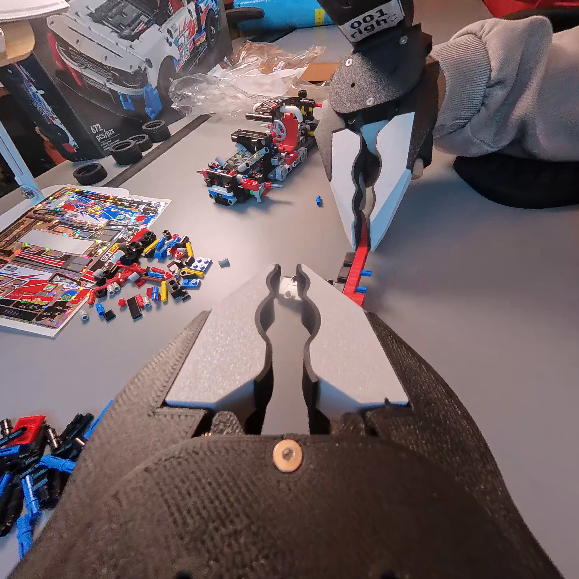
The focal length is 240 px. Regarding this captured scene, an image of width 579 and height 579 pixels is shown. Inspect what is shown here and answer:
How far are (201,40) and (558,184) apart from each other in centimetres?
63.8

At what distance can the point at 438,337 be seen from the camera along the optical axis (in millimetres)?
179

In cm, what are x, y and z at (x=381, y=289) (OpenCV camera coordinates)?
(7.9, 0.0, 20.9)

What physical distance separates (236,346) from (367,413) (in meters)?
0.044

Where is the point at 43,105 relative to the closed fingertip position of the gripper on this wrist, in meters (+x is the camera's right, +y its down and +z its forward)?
(-0.368, -0.261, 0.210)

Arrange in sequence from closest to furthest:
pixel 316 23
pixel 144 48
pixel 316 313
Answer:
pixel 316 313 → pixel 144 48 → pixel 316 23

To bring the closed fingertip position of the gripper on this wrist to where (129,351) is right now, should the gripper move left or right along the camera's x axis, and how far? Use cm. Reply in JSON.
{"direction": "left", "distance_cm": 12.8}

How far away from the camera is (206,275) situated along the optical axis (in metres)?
0.238

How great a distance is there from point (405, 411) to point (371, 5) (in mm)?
231

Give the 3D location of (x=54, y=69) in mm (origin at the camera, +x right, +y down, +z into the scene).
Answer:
(-329, -308, 340)

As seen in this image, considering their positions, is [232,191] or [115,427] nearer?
[115,427]

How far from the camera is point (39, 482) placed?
14.2 cm

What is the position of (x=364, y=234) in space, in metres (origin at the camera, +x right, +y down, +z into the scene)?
(0.066, -0.049, 0.214)

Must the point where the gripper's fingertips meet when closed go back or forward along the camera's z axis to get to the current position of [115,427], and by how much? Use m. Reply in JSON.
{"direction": "back", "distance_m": 0.094}

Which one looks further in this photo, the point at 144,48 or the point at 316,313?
the point at 144,48

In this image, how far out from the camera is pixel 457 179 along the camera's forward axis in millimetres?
294

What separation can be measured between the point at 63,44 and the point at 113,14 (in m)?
0.094

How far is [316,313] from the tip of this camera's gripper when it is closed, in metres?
0.062

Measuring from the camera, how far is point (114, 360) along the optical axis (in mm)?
191

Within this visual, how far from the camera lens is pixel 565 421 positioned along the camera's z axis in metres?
0.141

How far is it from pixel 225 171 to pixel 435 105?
226mm

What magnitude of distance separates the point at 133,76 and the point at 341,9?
44.0 centimetres

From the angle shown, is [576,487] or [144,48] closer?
[576,487]

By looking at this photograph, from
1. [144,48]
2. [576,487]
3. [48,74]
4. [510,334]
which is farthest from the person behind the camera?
[144,48]

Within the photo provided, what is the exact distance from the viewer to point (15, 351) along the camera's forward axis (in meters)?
0.205

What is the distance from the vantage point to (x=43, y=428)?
0.161 metres

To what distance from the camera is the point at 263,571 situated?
37 mm
